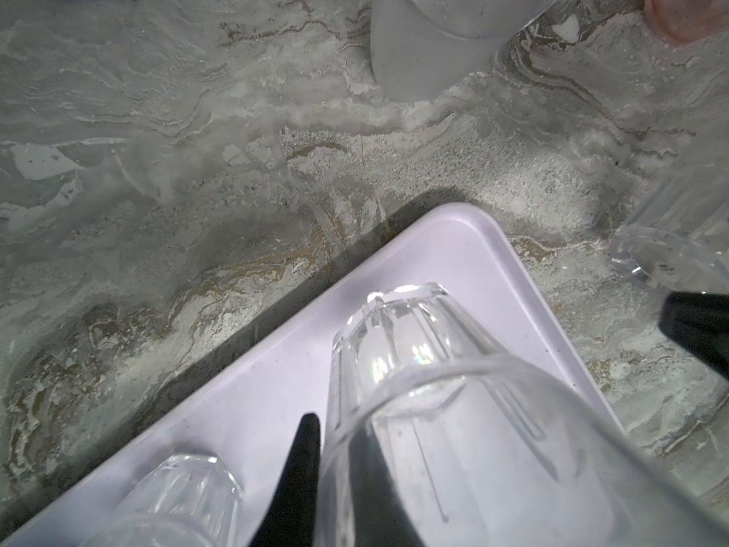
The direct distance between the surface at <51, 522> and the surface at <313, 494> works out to 8.2 inches.
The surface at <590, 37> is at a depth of 8.8 inches.
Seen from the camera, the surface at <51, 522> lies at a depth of 6.5 inches.
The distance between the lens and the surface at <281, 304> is 7.5 inches.
